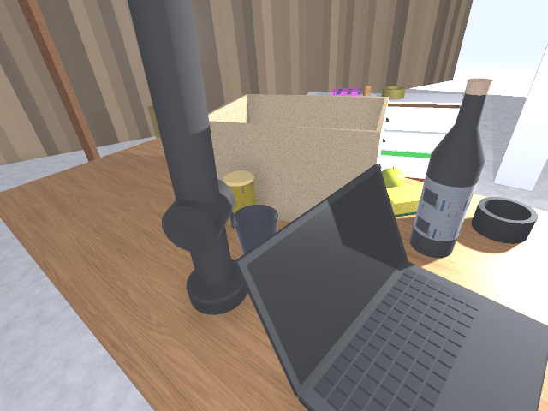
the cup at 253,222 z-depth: 562 mm
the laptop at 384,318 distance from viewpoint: 423 mm
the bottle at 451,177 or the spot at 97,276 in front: the bottle at 451,177
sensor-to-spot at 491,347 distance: 378 mm
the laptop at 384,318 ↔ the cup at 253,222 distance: 280 mm
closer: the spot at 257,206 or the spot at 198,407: the spot at 198,407
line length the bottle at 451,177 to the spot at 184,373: 484 mm
